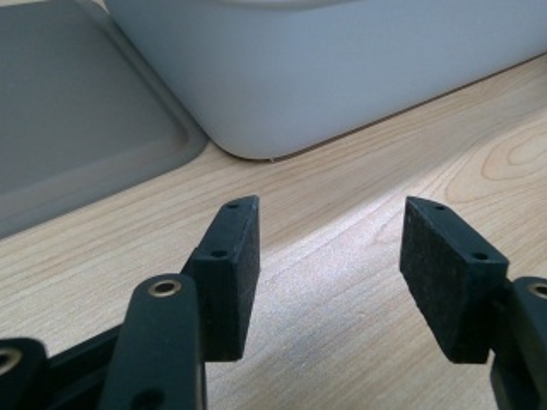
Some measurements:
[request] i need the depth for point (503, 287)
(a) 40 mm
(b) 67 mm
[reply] b
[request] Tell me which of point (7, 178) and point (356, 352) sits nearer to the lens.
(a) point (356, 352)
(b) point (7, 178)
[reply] a
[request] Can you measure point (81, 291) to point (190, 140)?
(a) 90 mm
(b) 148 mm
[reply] a
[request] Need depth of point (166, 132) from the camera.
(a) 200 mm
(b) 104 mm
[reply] a
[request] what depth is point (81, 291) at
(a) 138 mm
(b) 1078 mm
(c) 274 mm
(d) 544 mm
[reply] a
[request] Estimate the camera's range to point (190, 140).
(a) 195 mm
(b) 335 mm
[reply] a
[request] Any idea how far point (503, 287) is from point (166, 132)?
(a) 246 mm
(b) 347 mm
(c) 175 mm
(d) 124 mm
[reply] c
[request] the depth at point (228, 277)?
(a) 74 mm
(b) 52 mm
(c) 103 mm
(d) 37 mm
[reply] a
